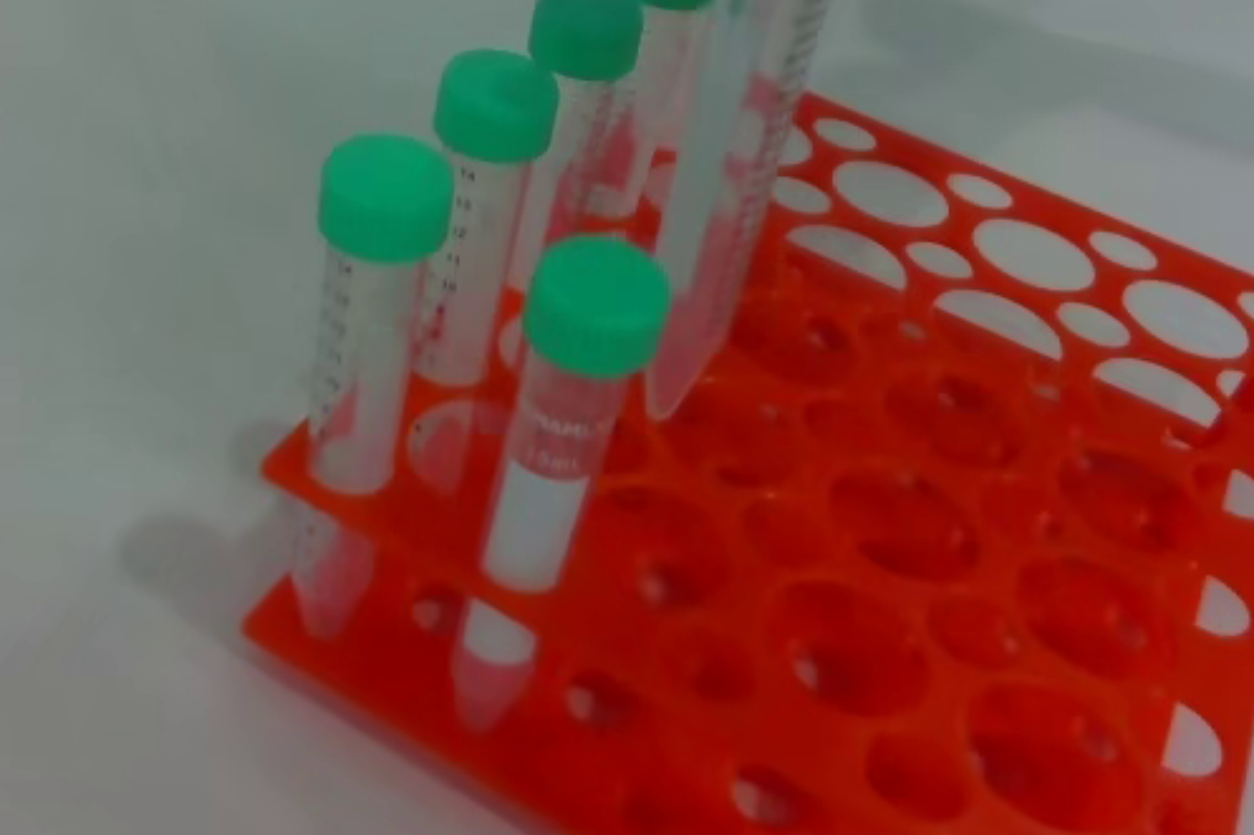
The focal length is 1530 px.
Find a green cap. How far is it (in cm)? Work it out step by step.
Position in the image: (596, 301)
Endpoints: (580, 374), (614, 237)
Size in pixels = √((614 - 580)² + (374 - 237)²) = 141 px
True size ≈ 2.2 cm
Depth = focal length × true size / size in pixels = 1530 × 2.2 / 141 = 23.9 cm
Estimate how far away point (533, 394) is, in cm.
23.7
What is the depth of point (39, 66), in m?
0.452
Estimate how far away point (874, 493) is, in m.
0.306
